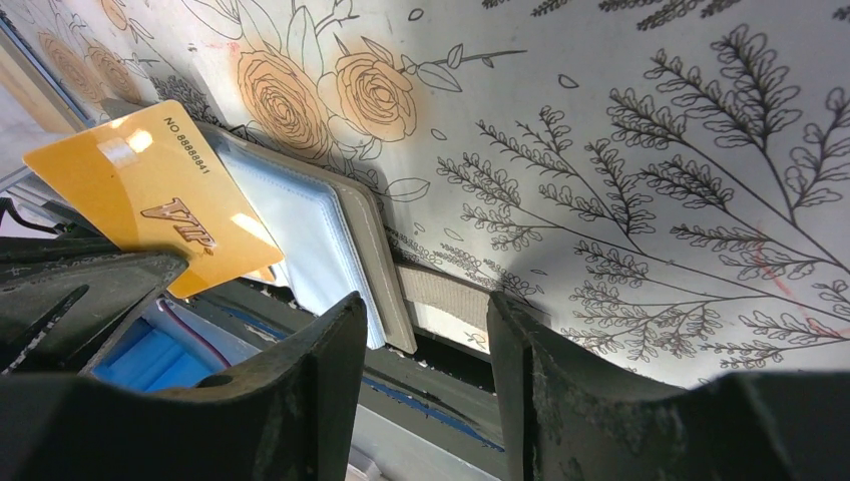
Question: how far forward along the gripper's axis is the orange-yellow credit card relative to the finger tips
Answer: 4.1 centimetres more.

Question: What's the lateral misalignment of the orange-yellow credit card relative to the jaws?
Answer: Looks like 10.8 centimetres to the left.

